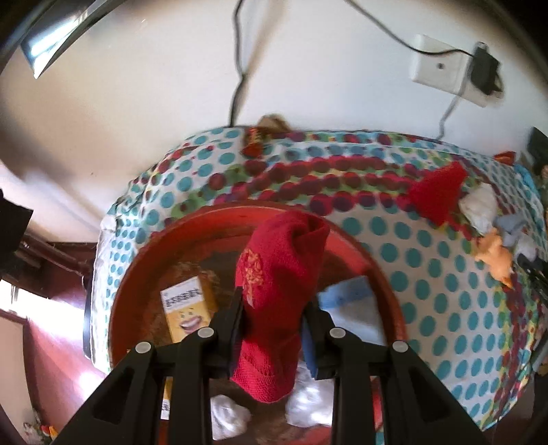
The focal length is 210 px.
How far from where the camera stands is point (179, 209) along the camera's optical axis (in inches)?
10.74

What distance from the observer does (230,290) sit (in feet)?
0.737

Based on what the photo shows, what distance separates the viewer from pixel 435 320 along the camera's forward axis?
0.171 metres

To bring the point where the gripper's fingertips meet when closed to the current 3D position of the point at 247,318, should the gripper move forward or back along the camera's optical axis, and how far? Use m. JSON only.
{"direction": "back", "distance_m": 0.040}

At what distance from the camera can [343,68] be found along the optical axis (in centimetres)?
20.7

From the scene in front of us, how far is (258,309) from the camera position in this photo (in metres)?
0.088

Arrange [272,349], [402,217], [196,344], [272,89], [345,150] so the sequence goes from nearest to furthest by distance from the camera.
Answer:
[196,344] → [272,349] → [402,217] → [272,89] → [345,150]

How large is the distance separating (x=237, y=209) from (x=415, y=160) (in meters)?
0.287

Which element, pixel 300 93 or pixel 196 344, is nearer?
pixel 196 344

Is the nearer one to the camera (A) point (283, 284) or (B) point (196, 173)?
(A) point (283, 284)

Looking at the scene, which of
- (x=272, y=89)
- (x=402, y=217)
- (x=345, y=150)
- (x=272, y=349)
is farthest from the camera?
(x=345, y=150)

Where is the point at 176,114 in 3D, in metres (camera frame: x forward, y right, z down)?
(0.290, -0.161, -0.210)

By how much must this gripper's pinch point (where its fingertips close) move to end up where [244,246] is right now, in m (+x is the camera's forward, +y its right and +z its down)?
(0.114, -0.030, -0.024)

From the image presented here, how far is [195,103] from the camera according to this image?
275 millimetres

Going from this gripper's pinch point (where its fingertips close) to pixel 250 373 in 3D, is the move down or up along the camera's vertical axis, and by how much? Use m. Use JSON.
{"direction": "down", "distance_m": 0.032}

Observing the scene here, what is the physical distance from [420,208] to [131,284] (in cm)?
37.9

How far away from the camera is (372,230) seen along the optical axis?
0.754 feet

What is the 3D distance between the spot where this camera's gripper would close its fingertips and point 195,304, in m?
0.102

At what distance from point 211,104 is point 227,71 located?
0.067m

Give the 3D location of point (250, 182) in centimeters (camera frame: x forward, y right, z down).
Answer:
(27.9, -2.8, -7.3)

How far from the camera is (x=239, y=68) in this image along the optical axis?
0.221 m

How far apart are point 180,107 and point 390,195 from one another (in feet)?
1.152

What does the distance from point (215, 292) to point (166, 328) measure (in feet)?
0.264

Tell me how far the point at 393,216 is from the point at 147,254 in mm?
306

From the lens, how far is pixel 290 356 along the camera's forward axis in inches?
3.73

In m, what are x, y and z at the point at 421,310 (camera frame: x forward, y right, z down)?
(0.180, 0.170, 0.083)

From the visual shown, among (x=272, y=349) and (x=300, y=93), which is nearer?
(x=272, y=349)
